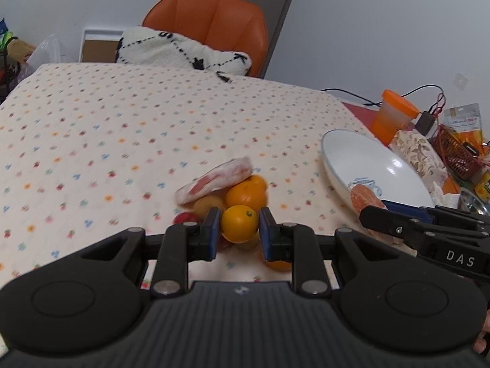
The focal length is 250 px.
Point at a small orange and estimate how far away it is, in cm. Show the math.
Pixel: (238, 220)
Edge pixels: (239, 204), (239, 243)
Apparent size = 243 − 204 = 39 px
True size ≈ 2.4 cm
Depth = focal length × true size ÷ apparent size = 250 × 2.4 ÷ 39 = 15.4 cm
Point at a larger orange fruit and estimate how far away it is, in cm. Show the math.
Pixel: (251, 195)
Edge pixels: (227, 192), (267, 199)
Apparent size = √((267 − 227)² + (199 − 192)²) = 41 px
True size ≈ 3.8 cm
Depth = focal length × true size ÷ apparent size = 250 × 3.8 ÷ 41 = 23.2 cm
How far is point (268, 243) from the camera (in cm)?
10.5
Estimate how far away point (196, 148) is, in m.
0.303
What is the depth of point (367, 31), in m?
1.033
